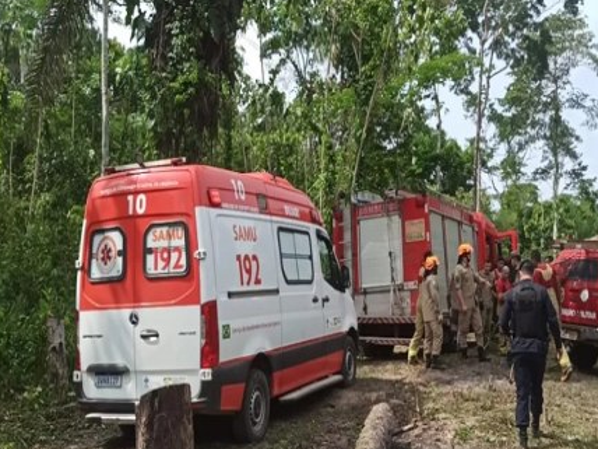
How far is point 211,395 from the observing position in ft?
23.4

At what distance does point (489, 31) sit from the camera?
105ft

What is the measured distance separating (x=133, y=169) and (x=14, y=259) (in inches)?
176

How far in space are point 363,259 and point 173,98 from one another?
4.25m

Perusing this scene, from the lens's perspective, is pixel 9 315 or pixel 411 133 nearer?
pixel 9 315

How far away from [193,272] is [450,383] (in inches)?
199

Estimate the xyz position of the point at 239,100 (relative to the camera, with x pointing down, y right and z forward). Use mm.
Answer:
(-2578, -1228, 16735)

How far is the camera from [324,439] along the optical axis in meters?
7.94

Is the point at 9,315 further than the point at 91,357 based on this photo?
Yes

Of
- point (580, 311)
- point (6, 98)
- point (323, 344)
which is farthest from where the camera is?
point (6, 98)

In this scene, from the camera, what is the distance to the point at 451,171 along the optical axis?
27.3 m

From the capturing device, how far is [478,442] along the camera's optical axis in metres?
7.49

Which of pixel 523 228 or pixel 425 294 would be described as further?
pixel 523 228

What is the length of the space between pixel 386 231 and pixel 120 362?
22.2 feet

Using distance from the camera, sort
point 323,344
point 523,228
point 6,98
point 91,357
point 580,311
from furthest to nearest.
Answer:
point 523,228 → point 6,98 → point 580,311 → point 323,344 → point 91,357

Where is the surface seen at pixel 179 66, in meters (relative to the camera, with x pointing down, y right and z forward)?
(-2.35, -1.78, 12.07)

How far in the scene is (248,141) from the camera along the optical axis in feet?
53.2

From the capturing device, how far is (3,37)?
17.0 metres

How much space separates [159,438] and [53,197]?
10.4 metres

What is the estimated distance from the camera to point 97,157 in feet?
54.1

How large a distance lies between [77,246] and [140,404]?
25.4ft

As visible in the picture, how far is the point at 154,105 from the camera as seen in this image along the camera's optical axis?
12.1 m

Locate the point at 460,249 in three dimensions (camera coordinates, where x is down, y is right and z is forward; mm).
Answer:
(418, 2684, 13135)
